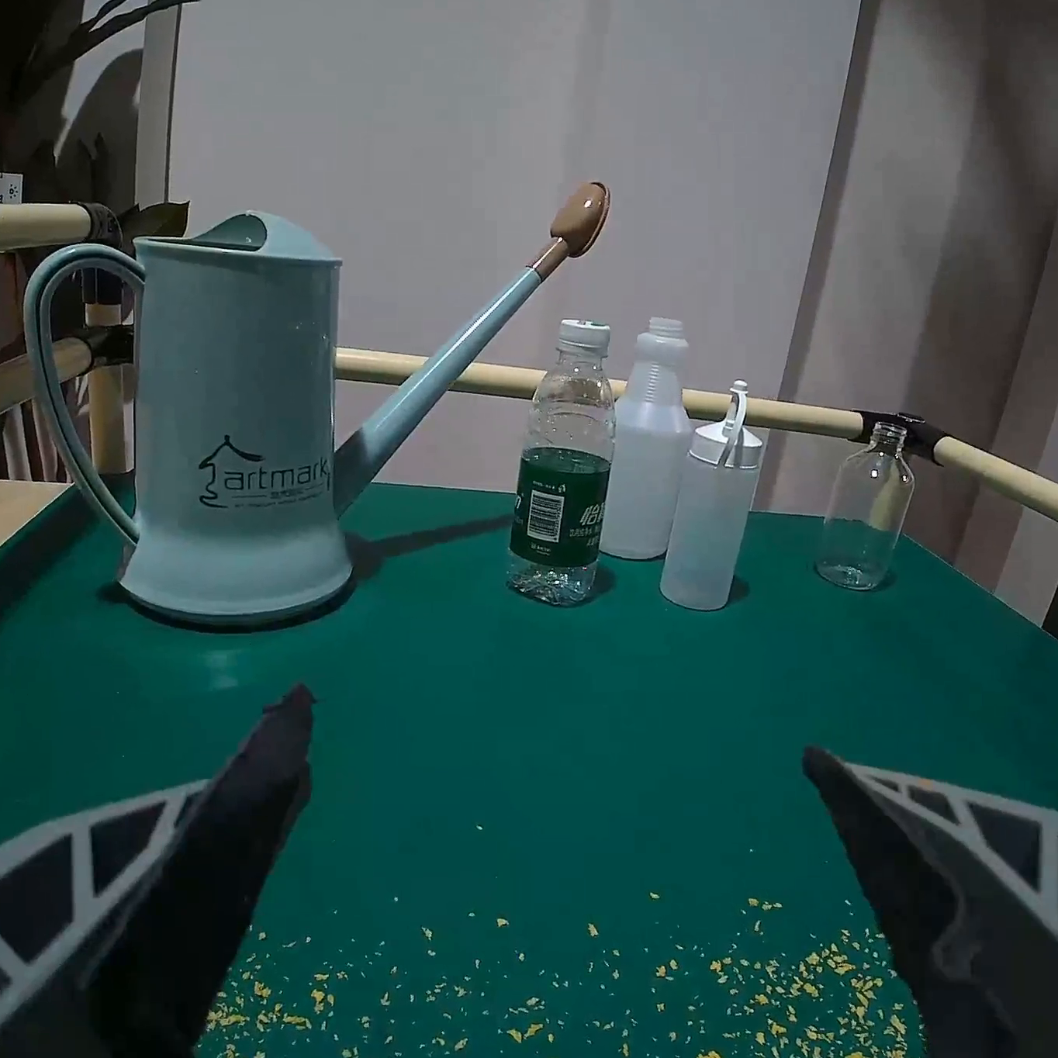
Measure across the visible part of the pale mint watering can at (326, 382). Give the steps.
True size ≈ 20.1 cm
Edges: (314, 239), (344, 585)
Size in the image = √((344 − 314)² + (585 − 239)²) = 347 px
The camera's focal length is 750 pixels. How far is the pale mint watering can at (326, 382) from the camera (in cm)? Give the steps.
Depth = focal length × true size / size in the image = 750 × 20.1 / 347 = 43.4 cm
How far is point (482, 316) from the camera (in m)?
0.53
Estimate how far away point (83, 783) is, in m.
0.29
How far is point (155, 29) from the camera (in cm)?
115.6
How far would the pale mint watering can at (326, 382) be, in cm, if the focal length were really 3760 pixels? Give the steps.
Depth = focal length × true size / size in the image = 3760 × 20.1 / 347 = 217.8 cm
